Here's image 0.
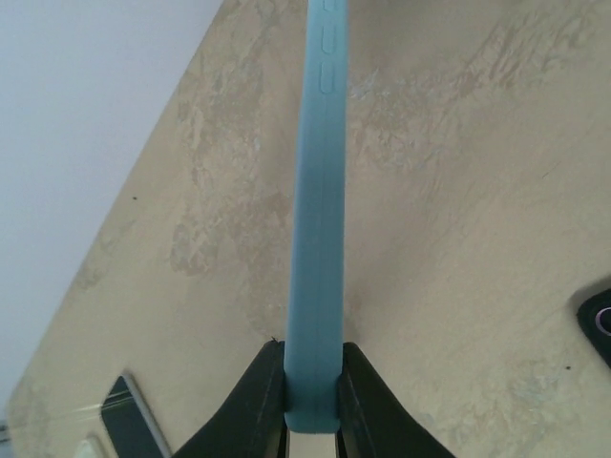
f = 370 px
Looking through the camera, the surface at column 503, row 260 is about 24.9 cm away.
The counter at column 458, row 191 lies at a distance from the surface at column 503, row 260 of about 5.8 cm.
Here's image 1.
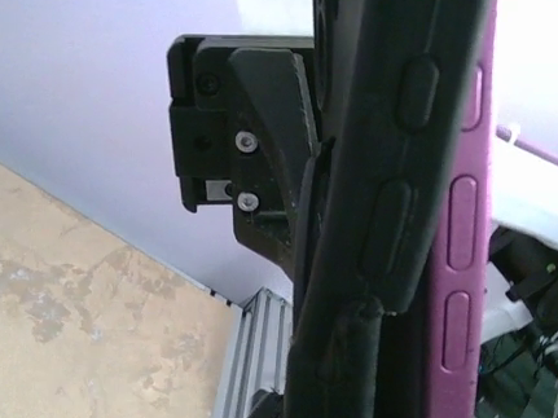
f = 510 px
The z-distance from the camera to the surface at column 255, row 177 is 16.5 cm.
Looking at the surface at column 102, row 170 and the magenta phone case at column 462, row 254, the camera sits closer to the magenta phone case at column 462, row 254.
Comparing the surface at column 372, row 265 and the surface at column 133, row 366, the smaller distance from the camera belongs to the surface at column 372, row 265.
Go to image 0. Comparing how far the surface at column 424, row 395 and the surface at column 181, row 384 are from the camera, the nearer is the surface at column 424, row 395.
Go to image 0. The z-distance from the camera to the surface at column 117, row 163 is 50.7 cm.
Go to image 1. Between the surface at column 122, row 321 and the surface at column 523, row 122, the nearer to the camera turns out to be the surface at column 122, row 321.
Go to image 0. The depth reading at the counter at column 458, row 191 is 27.3 cm.
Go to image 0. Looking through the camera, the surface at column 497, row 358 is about 24.1 cm away.
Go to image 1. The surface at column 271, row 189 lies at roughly 16.5 cm from the camera.
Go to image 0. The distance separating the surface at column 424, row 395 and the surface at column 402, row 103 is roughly 22.8 cm.
